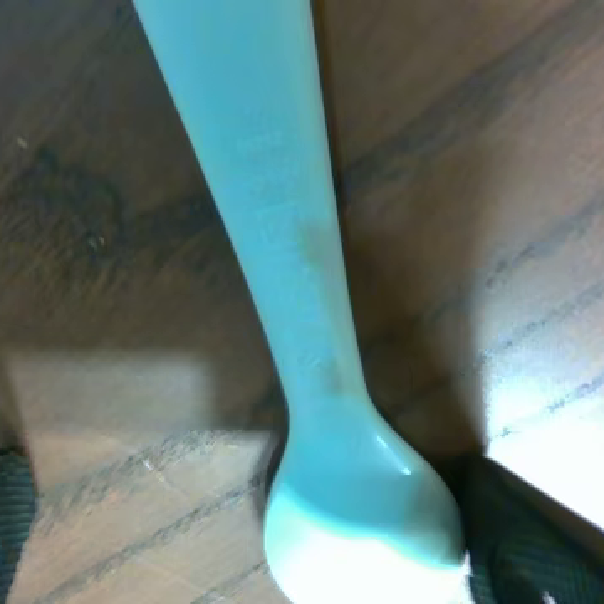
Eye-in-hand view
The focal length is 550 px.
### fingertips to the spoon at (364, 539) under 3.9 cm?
Yes

